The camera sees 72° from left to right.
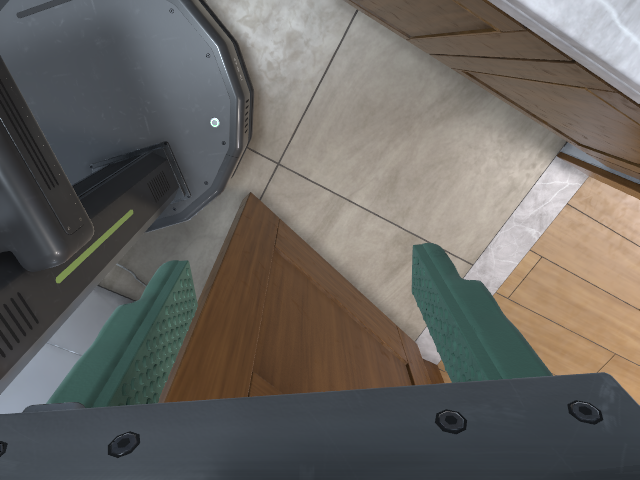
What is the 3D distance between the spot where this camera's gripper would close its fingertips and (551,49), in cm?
38.6

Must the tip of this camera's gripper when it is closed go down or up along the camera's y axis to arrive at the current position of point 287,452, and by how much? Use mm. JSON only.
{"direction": "down", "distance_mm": 18}

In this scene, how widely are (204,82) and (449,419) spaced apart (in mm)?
922

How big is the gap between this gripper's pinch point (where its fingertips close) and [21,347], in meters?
0.405

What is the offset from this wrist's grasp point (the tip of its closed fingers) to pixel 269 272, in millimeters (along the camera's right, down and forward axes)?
(-104, 58, 791)

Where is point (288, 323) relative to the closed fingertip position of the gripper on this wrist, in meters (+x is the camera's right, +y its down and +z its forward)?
(-0.057, 0.155, 0.717)

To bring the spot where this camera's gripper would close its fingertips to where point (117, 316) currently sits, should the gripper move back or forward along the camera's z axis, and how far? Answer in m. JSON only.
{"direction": "back", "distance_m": 0.038}

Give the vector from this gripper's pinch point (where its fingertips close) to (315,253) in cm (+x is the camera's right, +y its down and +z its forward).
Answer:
(-0.7, 2.6, 112.5)

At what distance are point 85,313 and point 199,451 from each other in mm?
1340

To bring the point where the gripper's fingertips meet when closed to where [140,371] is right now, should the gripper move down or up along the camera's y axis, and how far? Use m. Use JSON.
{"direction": "down", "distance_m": 0.020}

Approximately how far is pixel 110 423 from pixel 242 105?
35.62 inches

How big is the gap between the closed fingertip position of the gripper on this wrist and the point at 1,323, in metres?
0.396

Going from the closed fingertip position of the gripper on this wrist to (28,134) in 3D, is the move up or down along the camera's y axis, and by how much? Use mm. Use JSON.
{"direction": "up", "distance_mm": 121}

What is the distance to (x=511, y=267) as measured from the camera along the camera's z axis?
1355mm

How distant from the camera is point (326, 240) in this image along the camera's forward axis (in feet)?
4.278

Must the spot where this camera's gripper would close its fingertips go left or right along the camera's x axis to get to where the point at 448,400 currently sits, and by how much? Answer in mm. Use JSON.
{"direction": "right", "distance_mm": 27}

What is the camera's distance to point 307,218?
127.4 cm

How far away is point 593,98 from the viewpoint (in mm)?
519

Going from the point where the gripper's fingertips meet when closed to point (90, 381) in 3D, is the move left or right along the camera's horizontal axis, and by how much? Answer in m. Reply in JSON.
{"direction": "left", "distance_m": 0.046}

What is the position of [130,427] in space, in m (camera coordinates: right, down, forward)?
(-0.030, 0.030, 0.070)
